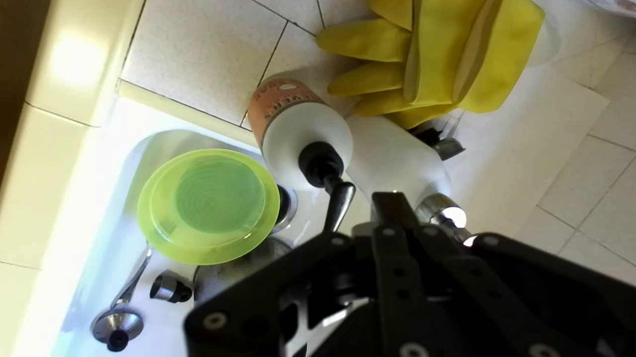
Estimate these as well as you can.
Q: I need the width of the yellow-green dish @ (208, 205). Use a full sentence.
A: Measured across, the yellow-green dish @ (208, 205) comes to 7.3 inches.
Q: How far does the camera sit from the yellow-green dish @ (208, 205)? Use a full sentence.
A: The camera sees the yellow-green dish @ (208, 205) at a depth of 20.4 inches.
